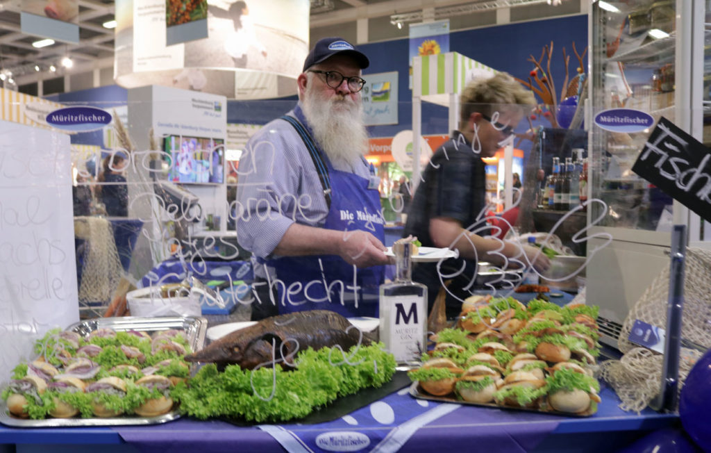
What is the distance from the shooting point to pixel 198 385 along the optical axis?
116 cm

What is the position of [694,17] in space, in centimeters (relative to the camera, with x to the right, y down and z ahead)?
(94, -58, 153)

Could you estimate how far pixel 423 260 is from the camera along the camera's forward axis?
1.45 m

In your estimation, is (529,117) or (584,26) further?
(584,26)

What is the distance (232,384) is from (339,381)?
0.77 feet

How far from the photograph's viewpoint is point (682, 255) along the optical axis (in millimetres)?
1210

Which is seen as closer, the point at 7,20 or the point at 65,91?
the point at 7,20

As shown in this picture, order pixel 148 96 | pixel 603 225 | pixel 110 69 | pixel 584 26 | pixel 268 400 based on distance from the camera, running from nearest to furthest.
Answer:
pixel 268 400 < pixel 603 225 < pixel 148 96 < pixel 584 26 < pixel 110 69

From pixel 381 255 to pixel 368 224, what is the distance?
88 mm

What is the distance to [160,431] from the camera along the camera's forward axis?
1.08 metres

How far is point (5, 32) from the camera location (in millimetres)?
10258

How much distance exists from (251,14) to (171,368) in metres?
4.16

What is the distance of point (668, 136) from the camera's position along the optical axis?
49.6 inches

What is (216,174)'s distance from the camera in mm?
1347

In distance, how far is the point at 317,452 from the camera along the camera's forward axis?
107 centimetres

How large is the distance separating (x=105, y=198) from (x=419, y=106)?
0.82m

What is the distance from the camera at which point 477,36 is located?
10172mm

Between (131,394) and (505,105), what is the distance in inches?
43.8

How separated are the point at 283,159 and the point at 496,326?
2.31 ft

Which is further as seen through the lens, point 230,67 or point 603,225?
point 230,67

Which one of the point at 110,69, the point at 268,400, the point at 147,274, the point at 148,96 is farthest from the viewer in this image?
the point at 110,69

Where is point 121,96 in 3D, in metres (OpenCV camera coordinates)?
(-5.95, -3.30, 13.95)

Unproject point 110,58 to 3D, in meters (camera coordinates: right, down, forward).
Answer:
(-6.46, -4.43, 14.48)
